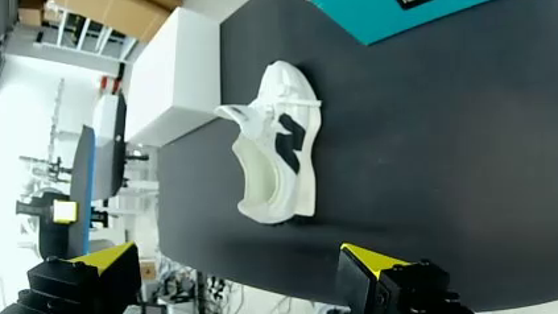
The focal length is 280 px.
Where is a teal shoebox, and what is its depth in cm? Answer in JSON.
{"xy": [392, 7], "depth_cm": 30.0}
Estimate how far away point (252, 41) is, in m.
0.644
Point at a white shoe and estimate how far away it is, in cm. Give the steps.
Position in the image: (281, 123)
Edges: (234, 152), (316, 133)
Apparent span = sqrt((316 - 234)**2 + (152 - 133)**2) = 84 px
Real span ~ 14.3 cm
Distance = focal length * real span / apparent span = 280 * 14.3 / 84 = 47.7 cm
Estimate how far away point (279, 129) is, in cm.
44.0
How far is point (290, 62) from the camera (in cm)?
53.6
